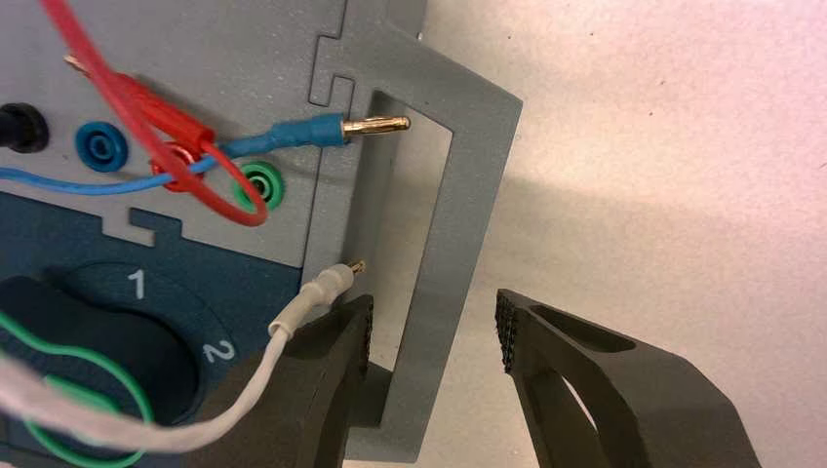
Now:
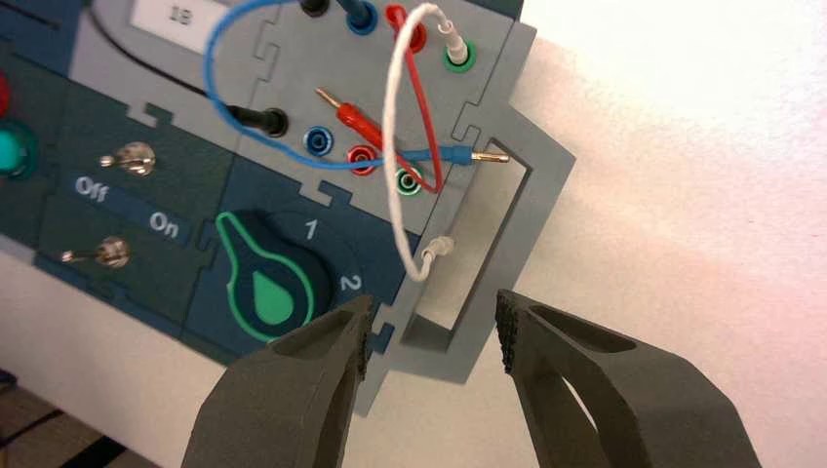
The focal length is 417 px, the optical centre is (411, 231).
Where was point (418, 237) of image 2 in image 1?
moved
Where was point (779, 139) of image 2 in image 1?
out of view
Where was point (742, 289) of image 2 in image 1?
[528, 136]
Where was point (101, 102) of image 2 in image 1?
out of view
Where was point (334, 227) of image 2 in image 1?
moved
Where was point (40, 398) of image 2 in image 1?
out of view
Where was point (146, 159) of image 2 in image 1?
out of view
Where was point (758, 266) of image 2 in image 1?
[538, 100]
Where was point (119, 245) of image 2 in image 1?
out of view
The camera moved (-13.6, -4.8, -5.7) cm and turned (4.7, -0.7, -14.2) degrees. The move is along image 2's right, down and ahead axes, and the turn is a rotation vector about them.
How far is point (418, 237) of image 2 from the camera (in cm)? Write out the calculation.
Same point in image 1: it moved, so can't triangulate
Depth ≈ 18.5 cm
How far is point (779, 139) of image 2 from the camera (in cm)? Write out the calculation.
Same point in image 1: out of view, so can't triangulate
Depth ≈ 23.0 cm
